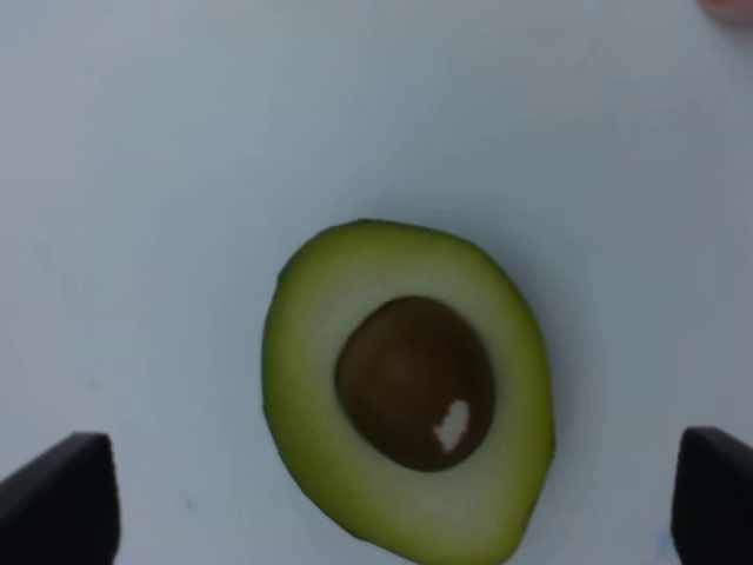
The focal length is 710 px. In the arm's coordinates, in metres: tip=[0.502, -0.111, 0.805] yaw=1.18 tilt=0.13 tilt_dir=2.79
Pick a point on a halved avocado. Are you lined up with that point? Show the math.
Halved avocado: at (406, 389)
Going straight down, the gripper lands at: (398, 387)
Offset right in the image ~ 0.003 m
Offset up in the image ~ -0.001 m
Image right, in the arm's axes = (cos(yaw), sin(yaw)) = (cos(1.18), sin(1.18)) = (0.381, 0.925)
Image up, in the arm's axes = (-sin(yaw), cos(yaw)) = (-0.925, 0.381)
Move = offset right * image right + offset up * image up = 0.003 * (0.381, 0.925) + (-0.001) * (-0.925, 0.381) = (0.002, 0.002) m
Target = tip + move = (0.502, -0.111) + (0.002, 0.002) = (0.504, -0.109) m
Length of the move = sqrt(0.002**2 + 0.002**2) = 0.003 m
Lined up (within 0.02 m)? 0.003 < 0.02, so yes
